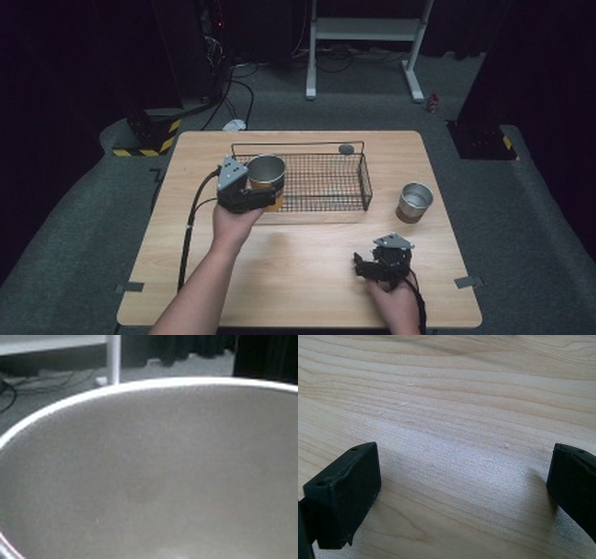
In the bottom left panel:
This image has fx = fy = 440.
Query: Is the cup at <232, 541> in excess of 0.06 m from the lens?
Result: yes
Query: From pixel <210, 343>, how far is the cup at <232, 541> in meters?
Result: 2.56 m
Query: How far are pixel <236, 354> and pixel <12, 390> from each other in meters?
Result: 1.06 m
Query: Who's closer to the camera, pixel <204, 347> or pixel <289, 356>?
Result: pixel <289, 356>
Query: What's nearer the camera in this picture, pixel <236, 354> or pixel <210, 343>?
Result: pixel <236, 354>
